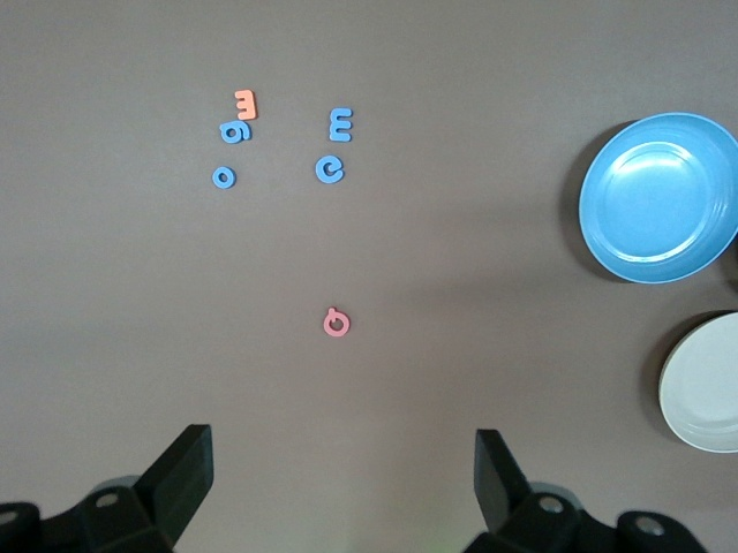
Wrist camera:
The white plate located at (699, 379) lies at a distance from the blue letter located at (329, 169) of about 0.555 m.
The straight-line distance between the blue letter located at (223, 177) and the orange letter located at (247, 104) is 0.091 m.
